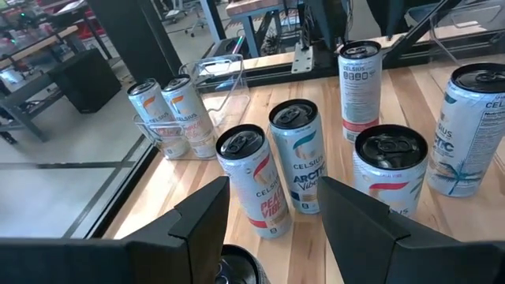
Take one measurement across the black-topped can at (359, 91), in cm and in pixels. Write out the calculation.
Physical span ≈ 5.6 cm
Opposite edges: (340, 91), (380, 91)
Span in the image = 380 - 340 = 40 px
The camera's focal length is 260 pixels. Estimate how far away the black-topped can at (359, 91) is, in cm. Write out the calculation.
Distance from the camera = focal length * physical span / span in the image = 260 * 5.6 / 40 = 36.4 cm
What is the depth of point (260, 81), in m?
0.671
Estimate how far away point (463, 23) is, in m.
0.577
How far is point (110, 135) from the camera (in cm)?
264.3
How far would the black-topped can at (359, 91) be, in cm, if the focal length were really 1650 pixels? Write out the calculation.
Distance from the camera = focal length * physical span / span in the image = 1650 * 5.6 / 40 = 231.0 cm
